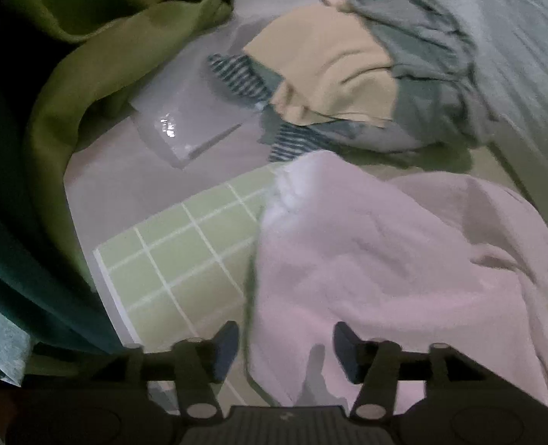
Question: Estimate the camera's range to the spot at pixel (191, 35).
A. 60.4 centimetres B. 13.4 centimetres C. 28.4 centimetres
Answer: C

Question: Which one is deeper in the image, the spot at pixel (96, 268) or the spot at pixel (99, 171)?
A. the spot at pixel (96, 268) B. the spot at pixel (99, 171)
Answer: B

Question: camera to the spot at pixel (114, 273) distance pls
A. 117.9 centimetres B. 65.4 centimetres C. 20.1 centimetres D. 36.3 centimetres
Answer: C

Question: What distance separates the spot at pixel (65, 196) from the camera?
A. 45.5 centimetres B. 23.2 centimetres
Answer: B

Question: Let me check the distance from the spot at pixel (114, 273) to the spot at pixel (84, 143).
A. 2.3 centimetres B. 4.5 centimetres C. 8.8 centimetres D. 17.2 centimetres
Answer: D

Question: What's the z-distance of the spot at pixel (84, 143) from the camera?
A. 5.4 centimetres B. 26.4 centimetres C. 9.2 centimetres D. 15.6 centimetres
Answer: B

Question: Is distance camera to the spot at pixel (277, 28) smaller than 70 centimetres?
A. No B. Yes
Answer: B

